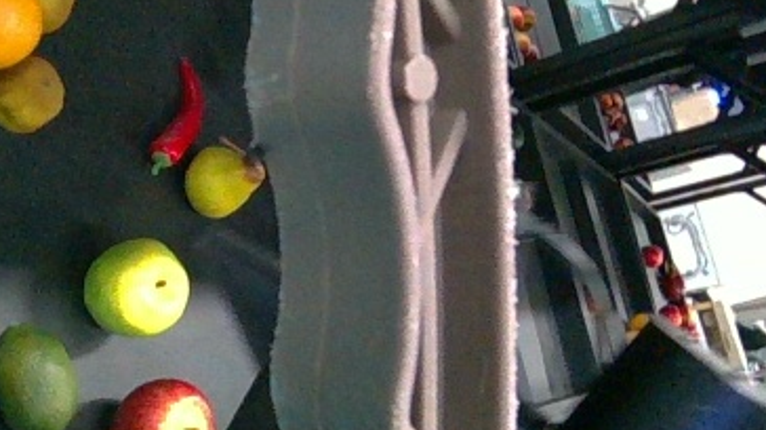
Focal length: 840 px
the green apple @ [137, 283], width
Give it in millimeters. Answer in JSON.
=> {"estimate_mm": 78}
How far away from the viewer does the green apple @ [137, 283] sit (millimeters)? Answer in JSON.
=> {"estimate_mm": 618}
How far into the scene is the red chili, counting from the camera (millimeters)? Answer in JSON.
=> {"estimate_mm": 767}
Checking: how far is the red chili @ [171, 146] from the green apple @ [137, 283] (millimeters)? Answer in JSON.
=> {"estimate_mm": 184}
